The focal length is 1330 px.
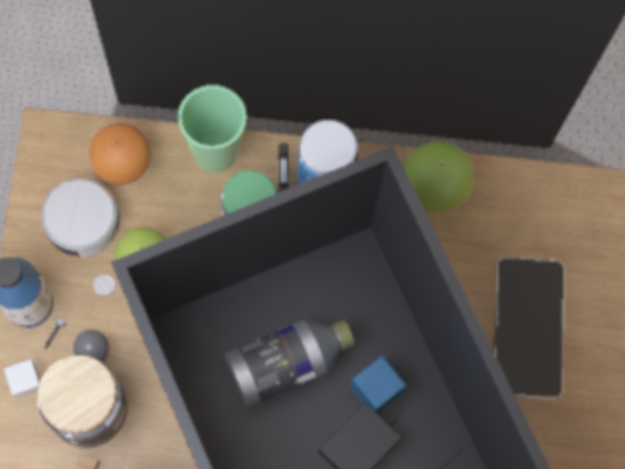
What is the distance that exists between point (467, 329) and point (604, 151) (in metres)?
1.146

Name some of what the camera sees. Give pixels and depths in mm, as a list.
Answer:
- bottle (20, 291): 1376 mm
- can (80, 216): 1483 mm
- cube (22, 378): 1431 mm
- box (358, 444): 1418 mm

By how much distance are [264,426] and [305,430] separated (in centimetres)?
4.6

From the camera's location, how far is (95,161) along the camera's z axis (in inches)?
58.54

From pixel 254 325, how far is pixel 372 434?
7.24 inches

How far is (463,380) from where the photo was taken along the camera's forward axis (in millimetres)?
1378

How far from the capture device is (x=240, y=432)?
57.01 inches

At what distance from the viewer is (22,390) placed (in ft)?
4.682

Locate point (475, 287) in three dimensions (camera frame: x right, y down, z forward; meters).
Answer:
(0.185, 0.061, 1.509)

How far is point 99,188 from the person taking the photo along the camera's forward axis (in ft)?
4.900

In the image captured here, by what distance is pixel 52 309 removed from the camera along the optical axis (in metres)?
1.483

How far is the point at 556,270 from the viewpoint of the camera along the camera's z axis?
1.510m

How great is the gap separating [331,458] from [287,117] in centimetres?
100.9

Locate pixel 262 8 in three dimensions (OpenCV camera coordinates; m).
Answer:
(-0.073, -0.326, 1.940)

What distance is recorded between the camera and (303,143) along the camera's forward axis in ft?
4.608
